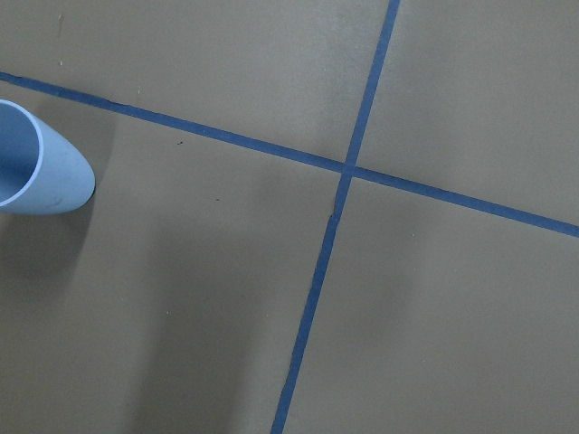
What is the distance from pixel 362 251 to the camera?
1.266 ft

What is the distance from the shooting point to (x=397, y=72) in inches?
15.87

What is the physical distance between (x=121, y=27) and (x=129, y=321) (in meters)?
0.283

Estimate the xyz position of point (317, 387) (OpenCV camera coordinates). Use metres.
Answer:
(0.024, 0.153, 0.373)

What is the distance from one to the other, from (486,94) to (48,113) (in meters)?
0.420

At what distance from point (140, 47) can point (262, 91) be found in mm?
128

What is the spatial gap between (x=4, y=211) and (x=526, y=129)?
0.443 meters

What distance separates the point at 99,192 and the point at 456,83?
355 mm

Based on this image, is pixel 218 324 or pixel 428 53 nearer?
pixel 218 324

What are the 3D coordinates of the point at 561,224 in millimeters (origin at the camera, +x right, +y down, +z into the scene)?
(251, 8, 387)

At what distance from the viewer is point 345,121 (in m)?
0.398

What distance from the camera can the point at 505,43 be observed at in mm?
405

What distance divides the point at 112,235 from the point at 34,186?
0.355 ft

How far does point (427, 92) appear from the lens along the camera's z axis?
401 millimetres

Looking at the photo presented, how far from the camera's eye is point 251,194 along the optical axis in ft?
1.284

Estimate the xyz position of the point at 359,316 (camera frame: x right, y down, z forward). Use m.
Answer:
(0.063, 0.091, 0.380)

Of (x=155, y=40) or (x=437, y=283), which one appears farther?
(x=155, y=40)

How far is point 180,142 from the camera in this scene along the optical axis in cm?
39.7

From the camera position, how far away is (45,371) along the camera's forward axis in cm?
37.5

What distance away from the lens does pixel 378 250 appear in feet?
1.266

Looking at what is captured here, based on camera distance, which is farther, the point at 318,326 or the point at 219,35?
the point at 219,35
